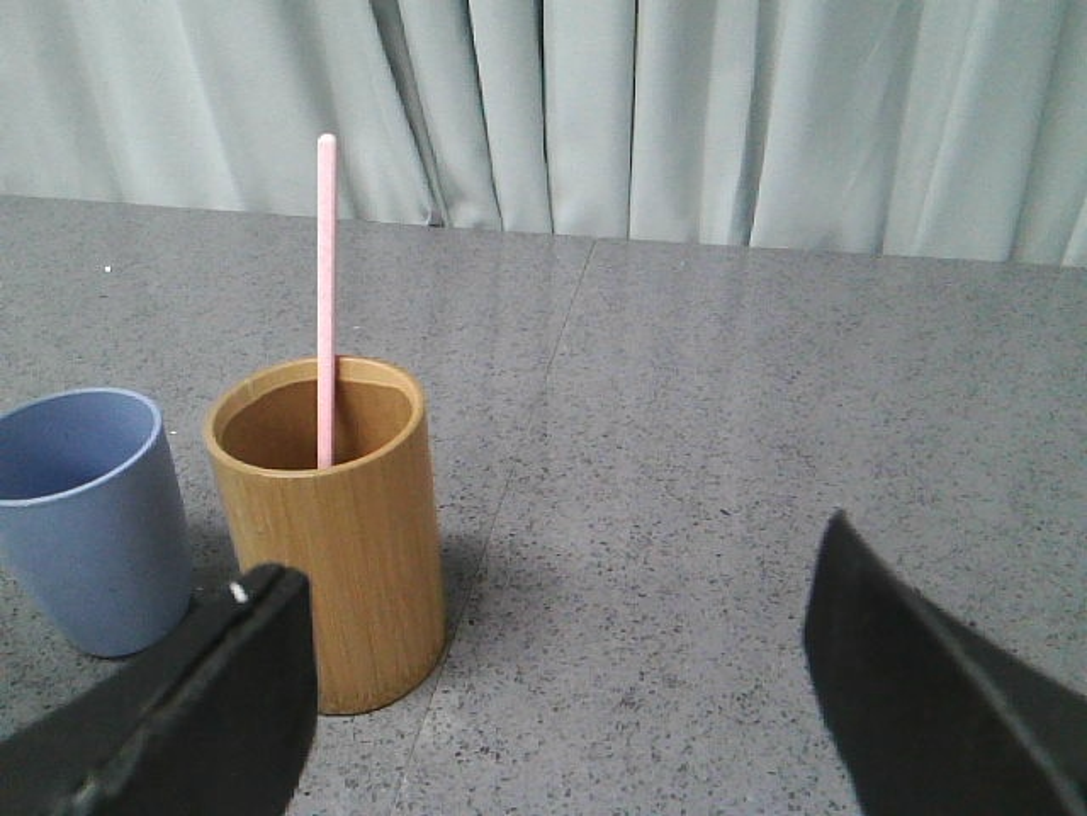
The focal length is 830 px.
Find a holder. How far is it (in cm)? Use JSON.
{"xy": [333, 561], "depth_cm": 31.1}
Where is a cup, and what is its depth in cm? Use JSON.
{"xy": [89, 519], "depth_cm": 33.1}
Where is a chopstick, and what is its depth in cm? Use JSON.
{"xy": [326, 288], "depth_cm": 33.2}
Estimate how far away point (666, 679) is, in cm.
37.1
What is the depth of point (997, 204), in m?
0.694
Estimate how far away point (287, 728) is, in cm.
10.6
